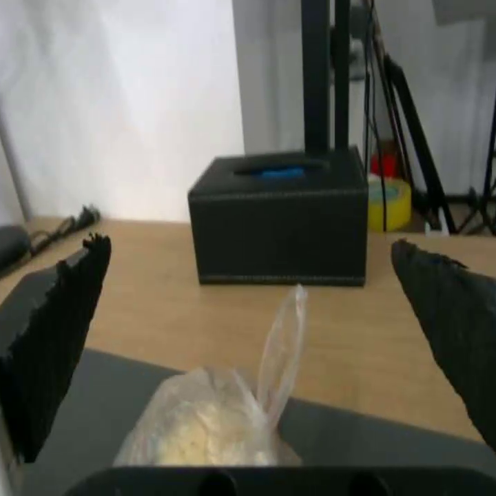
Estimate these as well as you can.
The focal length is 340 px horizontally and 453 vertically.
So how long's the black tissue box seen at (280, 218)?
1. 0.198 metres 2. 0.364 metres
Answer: 1. 0.198 metres
